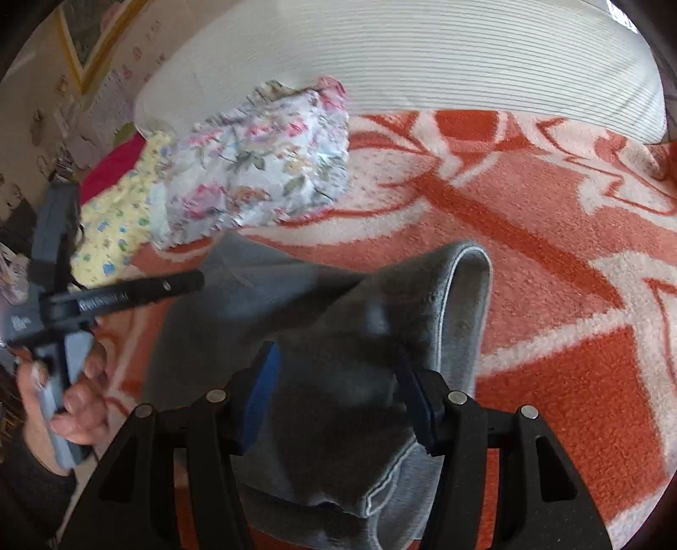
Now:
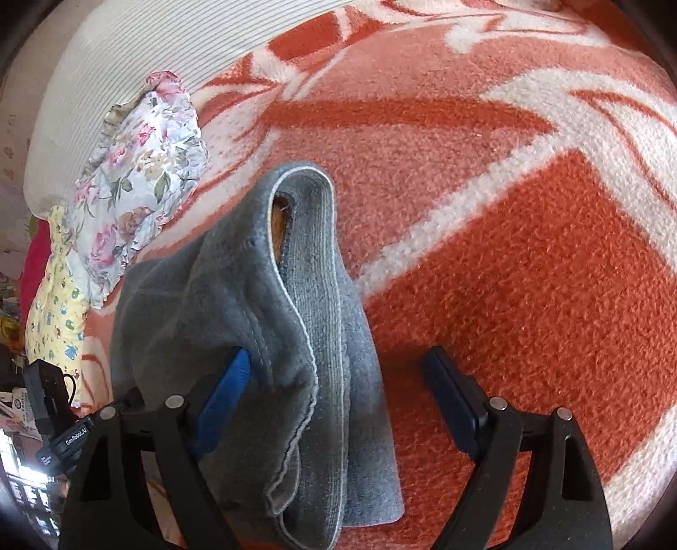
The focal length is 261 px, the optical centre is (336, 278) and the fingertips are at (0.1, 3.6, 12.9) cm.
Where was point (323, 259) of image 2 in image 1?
[473, 330]
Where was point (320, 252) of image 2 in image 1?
[472, 322]
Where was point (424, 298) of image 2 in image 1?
[513, 391]
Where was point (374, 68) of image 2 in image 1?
[523, 195]
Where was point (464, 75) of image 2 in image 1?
[584, 238]
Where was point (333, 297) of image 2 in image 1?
[472, 361]
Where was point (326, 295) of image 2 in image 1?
[466, 358]
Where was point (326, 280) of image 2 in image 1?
[471, 346]
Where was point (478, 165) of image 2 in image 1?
[572, 316]
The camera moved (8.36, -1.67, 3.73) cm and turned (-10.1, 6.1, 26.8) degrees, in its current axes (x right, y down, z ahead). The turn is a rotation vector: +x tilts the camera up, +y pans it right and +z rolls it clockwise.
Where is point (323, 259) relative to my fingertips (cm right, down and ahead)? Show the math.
Match in image 1: (473, 330)
Lens distortion: too large to triangulate
Depth ≈ 11.6 cm
Right of the camera = (x − centre x) × depth ÷ focal length = (323 − 336) × 11.6 ÷ 261 = -0.6 cm
Down from the camera = (y − centre y) × depth ÷ focal length = (259 − 278) × 11.6 ÷ 261 = -0.8 cm
From the fingertips = (right, down, depth) − fingertips = (-0.6, -0.8, 11.6) − (0.1, 3.6, 12.9) = (-0.7, -4.4, -1.3) cm
Between the fingers? no
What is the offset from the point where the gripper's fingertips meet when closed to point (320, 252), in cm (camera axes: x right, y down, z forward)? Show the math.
Match in image 1: (472, 322)
Lens distortion: too large to triangulate
Depth ≈ 11.7 cm
Right of the camera = (x − centre x) × depth ÷ focal length = (320 − 336) × 11.7 ÷ 261 = -0.7 cm
Down from the camera = (y − centre y) × depth ÷ focal length = (252 − 278) × 11.7 ÷ 261 = -1.2 cm
From the fingertips = (right, down, depth) − fingertips = (-0.7, -1.2, 11.7) − (0.1, 3.6, 12.9) = (-0.8, -4.8, -1.2) cm
Between the fingers? no
